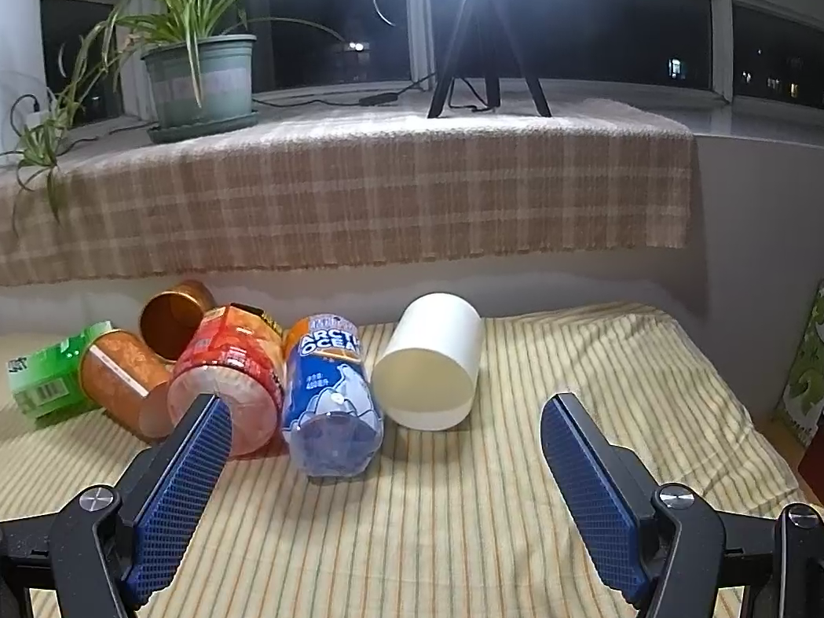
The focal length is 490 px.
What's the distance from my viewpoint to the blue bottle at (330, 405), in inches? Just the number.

10.9

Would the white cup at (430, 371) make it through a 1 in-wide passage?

no

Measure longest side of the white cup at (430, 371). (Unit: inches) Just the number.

4.3

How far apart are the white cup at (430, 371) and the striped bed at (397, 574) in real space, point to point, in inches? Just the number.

5.3

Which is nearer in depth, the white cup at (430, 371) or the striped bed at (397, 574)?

striped bed

